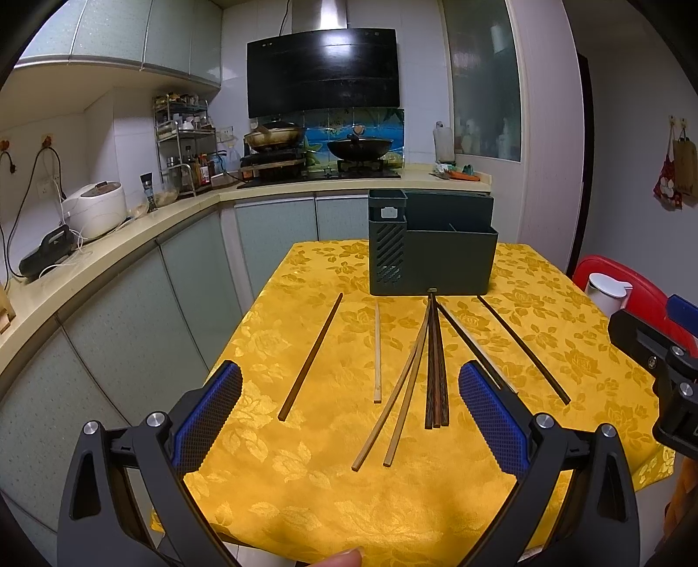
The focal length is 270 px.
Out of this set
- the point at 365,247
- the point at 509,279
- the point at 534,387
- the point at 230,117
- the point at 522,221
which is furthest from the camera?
the point at 230,117

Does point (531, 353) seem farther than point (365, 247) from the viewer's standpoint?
No

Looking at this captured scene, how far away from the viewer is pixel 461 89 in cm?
108.1

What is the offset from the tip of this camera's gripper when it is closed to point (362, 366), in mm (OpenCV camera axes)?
(17, 57, 181)

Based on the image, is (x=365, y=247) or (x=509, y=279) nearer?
(x=509, y=279)

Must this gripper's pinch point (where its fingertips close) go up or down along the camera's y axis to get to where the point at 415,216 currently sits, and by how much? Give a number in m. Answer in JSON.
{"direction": "up", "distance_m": 0.154}

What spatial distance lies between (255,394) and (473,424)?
9.28 inches

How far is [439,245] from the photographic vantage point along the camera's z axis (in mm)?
394

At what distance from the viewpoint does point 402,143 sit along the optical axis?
1.416m

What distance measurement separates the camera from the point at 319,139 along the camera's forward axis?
1.418 metres

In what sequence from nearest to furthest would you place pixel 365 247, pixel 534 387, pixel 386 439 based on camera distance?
pixel 386 439 < pixel 534 387 < pixel 365 247

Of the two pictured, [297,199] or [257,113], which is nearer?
[297,199]

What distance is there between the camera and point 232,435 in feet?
0.737

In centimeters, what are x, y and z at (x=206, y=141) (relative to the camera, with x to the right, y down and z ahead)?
(-87.7, -91.7, 131.2)

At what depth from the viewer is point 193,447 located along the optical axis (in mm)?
63

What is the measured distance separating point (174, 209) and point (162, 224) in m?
0.237

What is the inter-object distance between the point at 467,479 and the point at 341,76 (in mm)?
1626

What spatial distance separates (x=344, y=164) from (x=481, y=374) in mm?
1356

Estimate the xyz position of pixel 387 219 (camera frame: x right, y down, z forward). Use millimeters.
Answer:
(59, -105, 386)

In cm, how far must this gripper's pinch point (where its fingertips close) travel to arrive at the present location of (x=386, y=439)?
14.4

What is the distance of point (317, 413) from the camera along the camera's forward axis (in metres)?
0.253

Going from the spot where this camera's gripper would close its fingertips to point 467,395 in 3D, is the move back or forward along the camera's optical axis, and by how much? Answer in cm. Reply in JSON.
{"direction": "back", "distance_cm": 3.4}

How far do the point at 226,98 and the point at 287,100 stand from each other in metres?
0.473

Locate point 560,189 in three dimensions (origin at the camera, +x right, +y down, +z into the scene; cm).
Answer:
(79.6, -37.5, 72.0)

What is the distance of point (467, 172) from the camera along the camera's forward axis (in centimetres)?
108.6

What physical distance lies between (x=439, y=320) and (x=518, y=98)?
893mm

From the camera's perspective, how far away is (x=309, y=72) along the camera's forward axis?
109.5 cm
